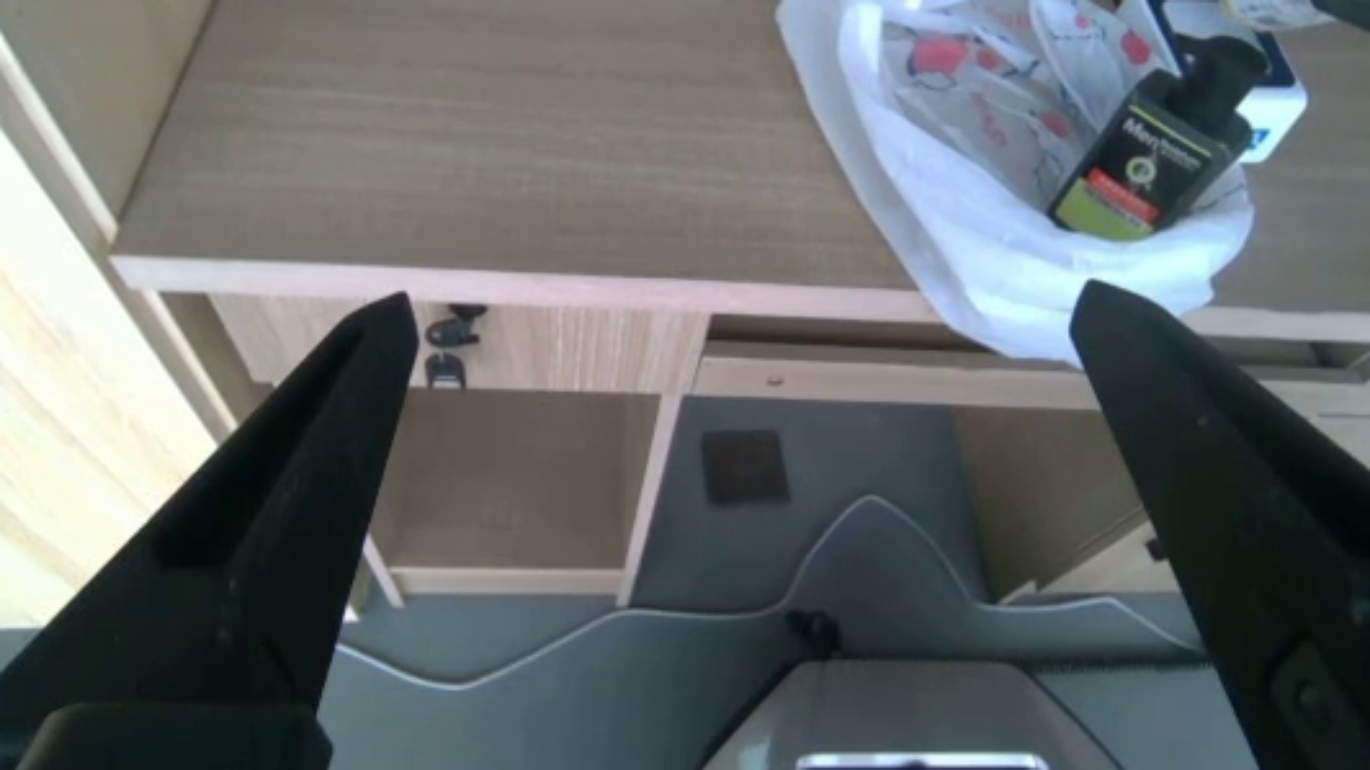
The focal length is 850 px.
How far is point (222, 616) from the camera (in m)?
0.078
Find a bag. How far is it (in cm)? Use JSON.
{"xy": [974, 75], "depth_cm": 59.3}
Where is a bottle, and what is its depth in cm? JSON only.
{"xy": [1172, 140], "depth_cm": 45.0}
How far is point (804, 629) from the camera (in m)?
1.058
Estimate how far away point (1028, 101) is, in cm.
58.5
